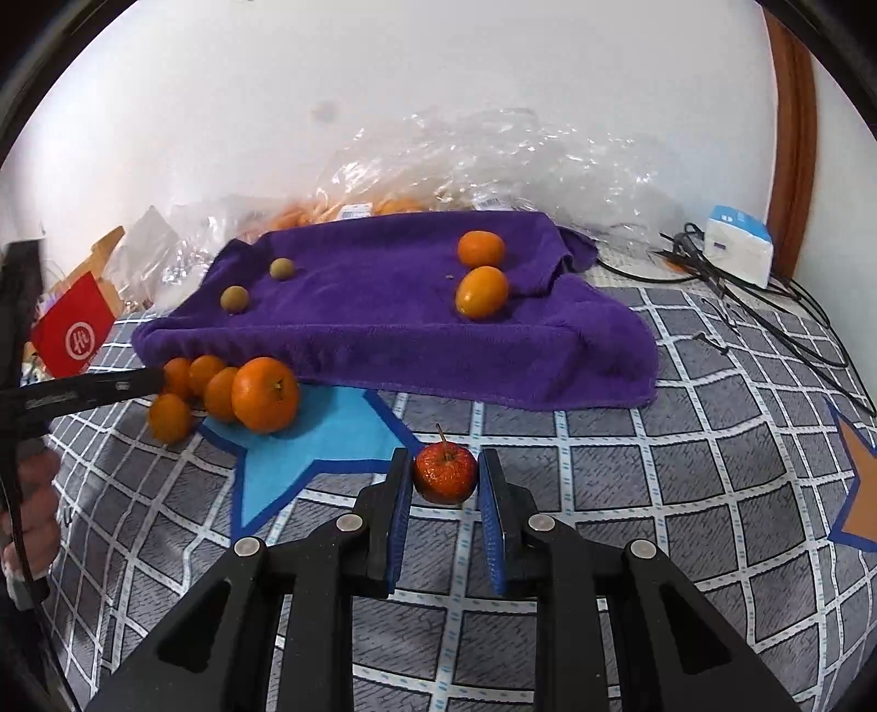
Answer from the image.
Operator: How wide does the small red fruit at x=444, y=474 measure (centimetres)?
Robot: 2.3 centimetres
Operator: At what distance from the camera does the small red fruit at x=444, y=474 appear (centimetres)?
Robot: 10.7 centimetres
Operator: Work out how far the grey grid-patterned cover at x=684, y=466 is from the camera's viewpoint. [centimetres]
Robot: 13.0 centimetres
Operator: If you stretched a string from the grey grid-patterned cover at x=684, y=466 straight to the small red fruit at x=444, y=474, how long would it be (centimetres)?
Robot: 12.0 centimetres
